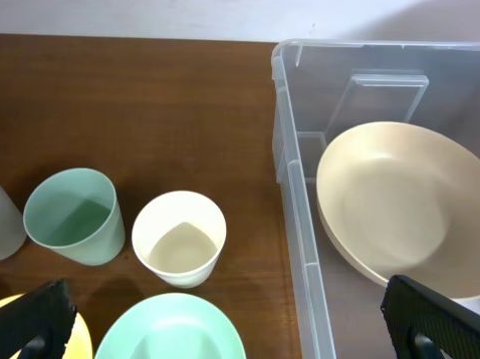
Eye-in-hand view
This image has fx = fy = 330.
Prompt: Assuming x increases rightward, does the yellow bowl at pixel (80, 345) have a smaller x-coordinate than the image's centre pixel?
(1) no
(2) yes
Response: (2)

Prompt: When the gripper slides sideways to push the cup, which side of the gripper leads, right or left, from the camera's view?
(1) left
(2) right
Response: (1)

